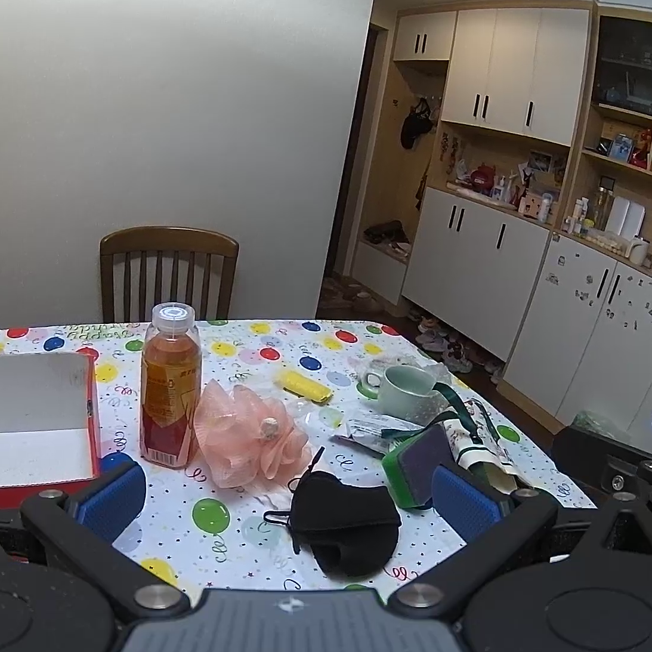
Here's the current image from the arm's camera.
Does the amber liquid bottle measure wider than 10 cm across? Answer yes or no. no
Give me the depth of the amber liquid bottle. about 44.3 cm
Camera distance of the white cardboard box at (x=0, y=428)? about 47.7 cm
